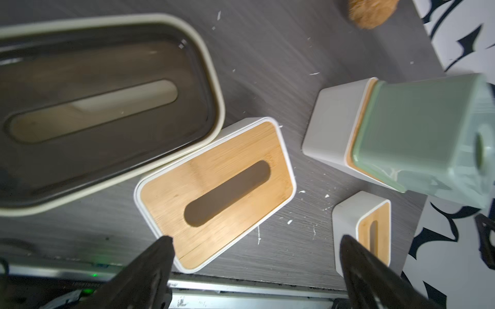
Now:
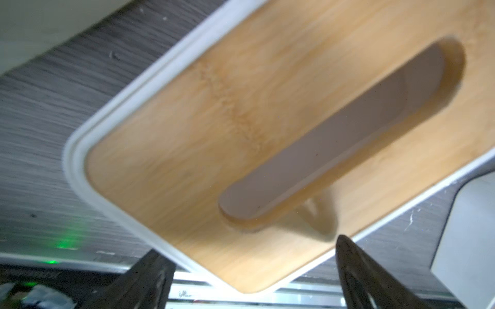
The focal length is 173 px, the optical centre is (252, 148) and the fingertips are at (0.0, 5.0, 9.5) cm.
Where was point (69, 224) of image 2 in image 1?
[125, 244]
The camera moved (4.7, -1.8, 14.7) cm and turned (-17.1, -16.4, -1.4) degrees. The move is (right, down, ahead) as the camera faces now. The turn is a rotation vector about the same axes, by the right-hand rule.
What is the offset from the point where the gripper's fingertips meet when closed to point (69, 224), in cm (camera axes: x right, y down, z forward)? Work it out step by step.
In image 1: (125, 244)
Lens distortion: small
With the camera's turn undone = (125, 244) rotated by (17.1, 16.4, 1.4) degrees = (196, 174)
Shift in x = 196 - 69 = 127 px
Pixels from centre = 196 - 252 = -56 px
Depth = (focal length * move right - pixels from centre * move ahead) / shift = (173 * 4.7 - (-56) * 14.7) / 127 = (813.1 - (-823.2)) / 127 = 1636.3 / 127 = 12.9 cm
Right of the camera ~ -13.7 cm
Down from the camera ~ 5.3 cm
Offset = (right, down, depth) - fingertips = (-13.7, 5.3, 12.9) - (0.0, 5.0, 9.5) = (-13.7, 0.3, 3.4) cm
Would the fingertips close on that exact spot? no
